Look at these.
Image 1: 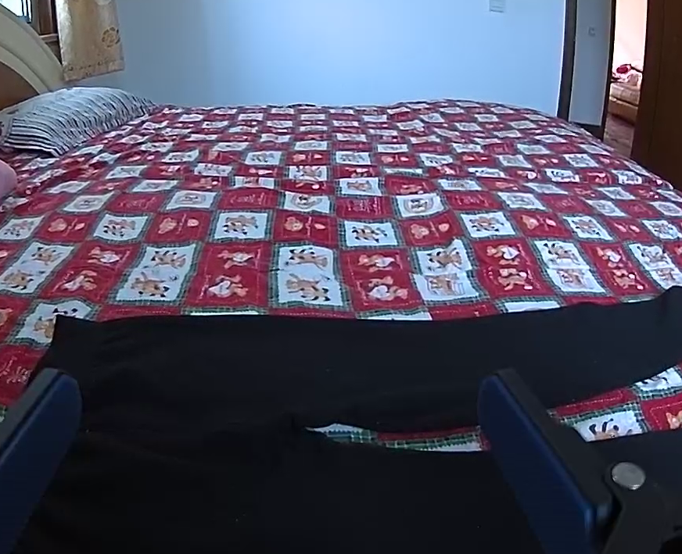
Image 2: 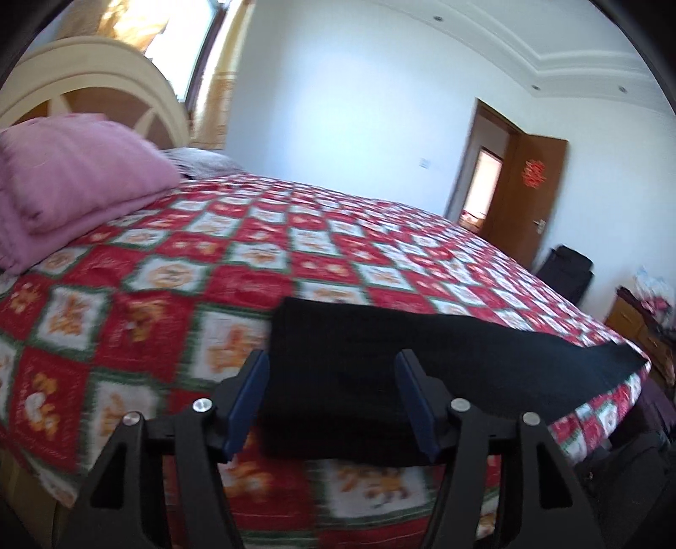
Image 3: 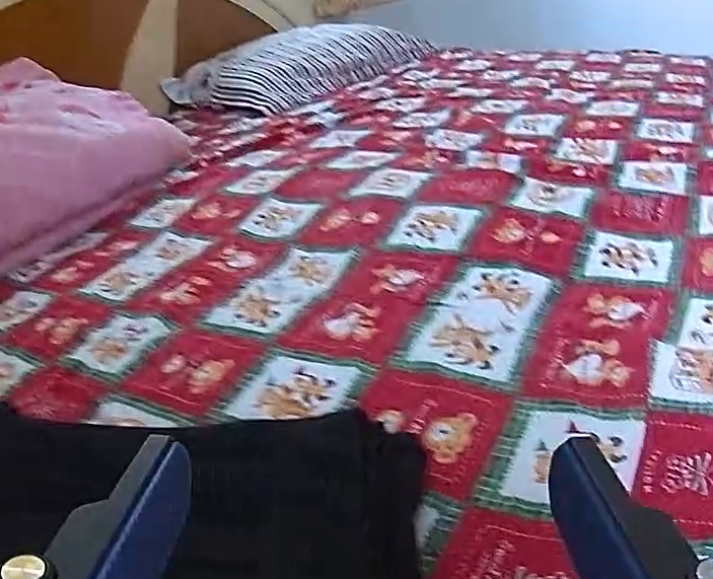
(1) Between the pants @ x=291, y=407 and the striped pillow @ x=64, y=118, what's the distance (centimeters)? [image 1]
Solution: They're about 114.1 cm apart.
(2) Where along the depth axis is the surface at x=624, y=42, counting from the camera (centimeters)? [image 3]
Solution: The camera is 202.5 cm from the surface at x=624, y=42.
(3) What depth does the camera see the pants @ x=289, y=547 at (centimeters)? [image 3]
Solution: Around 29.2 cm.
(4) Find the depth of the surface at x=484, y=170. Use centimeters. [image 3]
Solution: The surface at x=484, y=170 sits about 70.1 cm away.
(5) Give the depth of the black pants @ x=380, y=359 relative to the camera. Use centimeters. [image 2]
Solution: Estimated at 21.1 cm.
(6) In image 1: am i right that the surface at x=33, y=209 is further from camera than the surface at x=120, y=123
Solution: No
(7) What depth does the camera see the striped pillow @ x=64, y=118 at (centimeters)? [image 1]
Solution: About 110.2 cm from the camera.
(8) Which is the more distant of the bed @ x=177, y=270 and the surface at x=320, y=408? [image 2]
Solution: I think the bed @ x=177, y=270.
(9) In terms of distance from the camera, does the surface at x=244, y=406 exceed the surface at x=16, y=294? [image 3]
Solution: No
